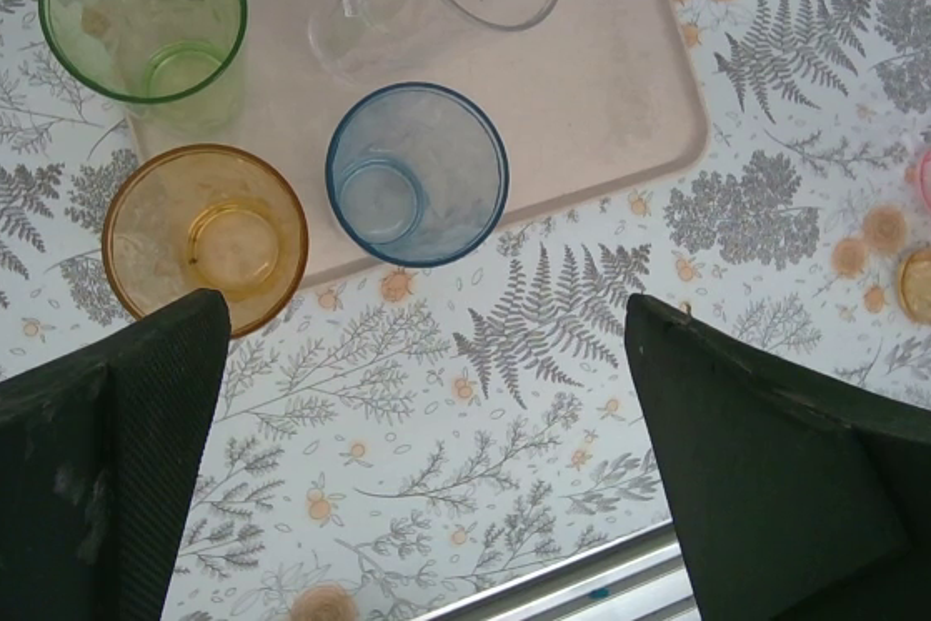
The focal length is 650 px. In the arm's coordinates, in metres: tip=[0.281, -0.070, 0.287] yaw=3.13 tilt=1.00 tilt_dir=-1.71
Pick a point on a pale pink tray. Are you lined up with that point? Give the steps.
Pale pink tray: pixel (588, 95)
Where the gripper would land, going straight down: (343, 299)
Offset right in the image ≈ 0.169 m
Offset up in the image ≈ 0.145 m
Image right, in the arm's axes = (cos(yaw), sin(yaw)) = (cos(3.13), sin(3.13)) = (-1.000, 0.012)
Image up, in the arm's axes = (-sin(yaw), cos(yaw)) = (-0.012, -1.000)
Move = offset right × image right + offset up × image up = 0.169 × (-1.000, 0.012) + 0.145 × (-0.012, -1.000) = (-0.171, -0.143) m
Goal = tip + move = (0.281, -0.070) + (-0.171, -0.143) = (0.110, -0.213) m
Length of the move = √((-0.171)² + (-0.143)²) = 0.223 m
Lined up (within 0.02 m)? 0.223 ≥ 0.02, so no
